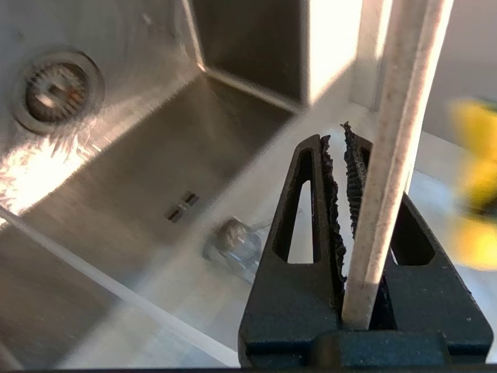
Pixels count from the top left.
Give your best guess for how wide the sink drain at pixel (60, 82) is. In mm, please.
112 mm.
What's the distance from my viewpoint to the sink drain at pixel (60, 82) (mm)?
478 mm.
